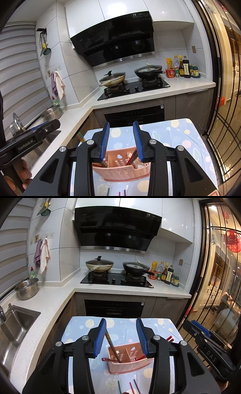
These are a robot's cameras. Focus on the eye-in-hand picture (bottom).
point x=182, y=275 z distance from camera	109.8cm.
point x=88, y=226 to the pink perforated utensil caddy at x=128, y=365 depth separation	50.9cm.
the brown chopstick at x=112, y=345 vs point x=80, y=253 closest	The brown chopstick at x=112, y=345.
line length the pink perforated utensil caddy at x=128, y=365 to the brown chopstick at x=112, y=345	8.3cm.
